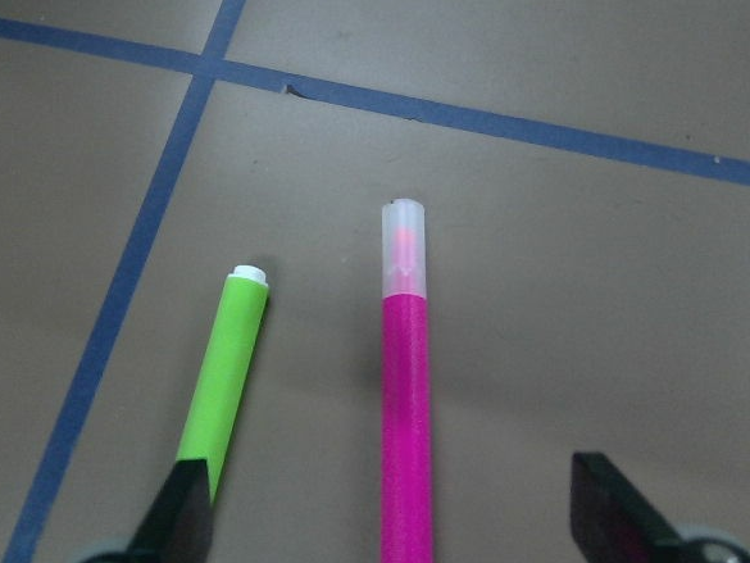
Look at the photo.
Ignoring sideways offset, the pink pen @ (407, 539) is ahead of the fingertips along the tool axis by 0.6 inches.
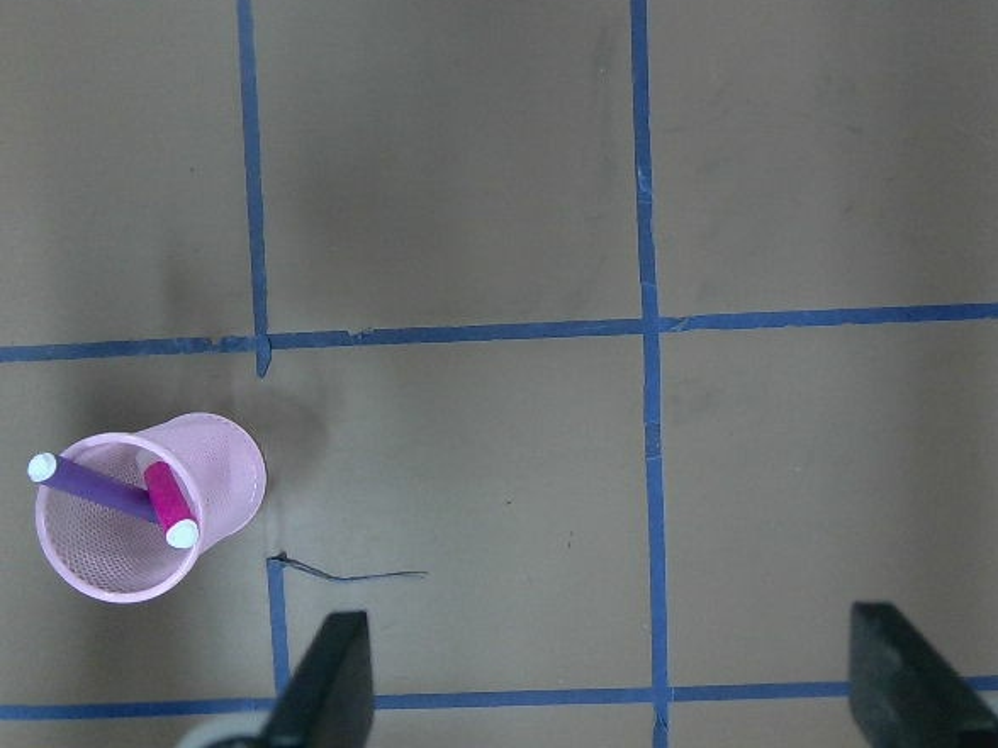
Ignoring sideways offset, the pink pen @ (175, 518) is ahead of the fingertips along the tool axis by 9.1 inches.
